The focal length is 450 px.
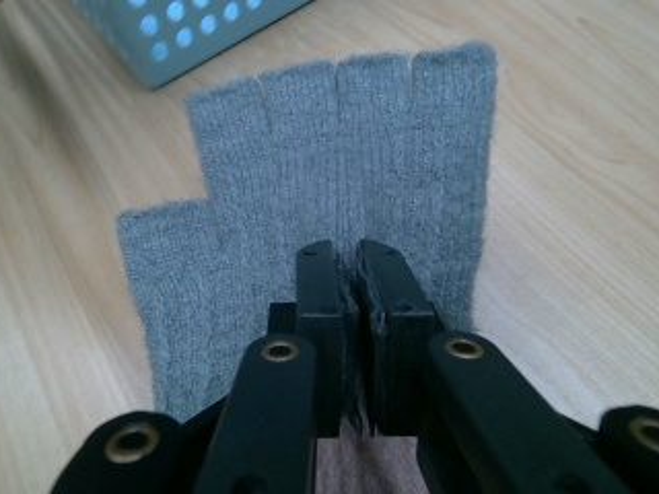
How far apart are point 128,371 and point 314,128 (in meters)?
0.126

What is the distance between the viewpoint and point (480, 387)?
0.061m

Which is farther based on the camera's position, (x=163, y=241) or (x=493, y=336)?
(x=493, y=336)

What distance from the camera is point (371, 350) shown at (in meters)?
0.081

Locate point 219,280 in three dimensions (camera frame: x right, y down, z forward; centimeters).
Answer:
(-2.9, 0.9, 11.7)

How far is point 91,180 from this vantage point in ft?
0.720

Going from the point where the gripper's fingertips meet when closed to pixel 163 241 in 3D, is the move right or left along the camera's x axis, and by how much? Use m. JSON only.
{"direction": "left", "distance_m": 0.050}

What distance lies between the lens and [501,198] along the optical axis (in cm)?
21.3

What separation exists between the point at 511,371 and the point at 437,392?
11 millimetres

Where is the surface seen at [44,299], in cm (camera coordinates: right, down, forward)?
(-12.7, 2.3, 19.2)

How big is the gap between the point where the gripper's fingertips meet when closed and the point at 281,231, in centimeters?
2.1

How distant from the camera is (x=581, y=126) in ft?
0.758

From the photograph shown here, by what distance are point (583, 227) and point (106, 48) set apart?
10.88 inches

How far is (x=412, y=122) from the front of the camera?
12.3cm

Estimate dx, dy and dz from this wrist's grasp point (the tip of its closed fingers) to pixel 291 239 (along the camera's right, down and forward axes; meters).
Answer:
(-0.014, -0.008, 0.006)

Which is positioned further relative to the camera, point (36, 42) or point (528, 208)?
point (36, 42)

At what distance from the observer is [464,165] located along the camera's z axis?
12.1 centimetres

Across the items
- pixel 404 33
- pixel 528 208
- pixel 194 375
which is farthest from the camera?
pixel 404 33

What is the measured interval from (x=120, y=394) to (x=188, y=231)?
0.093 meters

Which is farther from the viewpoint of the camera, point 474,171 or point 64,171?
point 64,171

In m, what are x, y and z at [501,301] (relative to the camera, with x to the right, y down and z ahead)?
(0.072, 0.023, 0.191)

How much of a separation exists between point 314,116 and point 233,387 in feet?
0.281

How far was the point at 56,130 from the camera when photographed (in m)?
0.234

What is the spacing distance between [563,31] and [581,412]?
210 mm

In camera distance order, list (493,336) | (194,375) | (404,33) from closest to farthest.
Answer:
(194,375) → (493,336) → (404,33)

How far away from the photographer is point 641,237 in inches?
8.02

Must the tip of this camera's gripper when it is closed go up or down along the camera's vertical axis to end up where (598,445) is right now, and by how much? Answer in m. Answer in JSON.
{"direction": "down", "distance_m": 0.019}
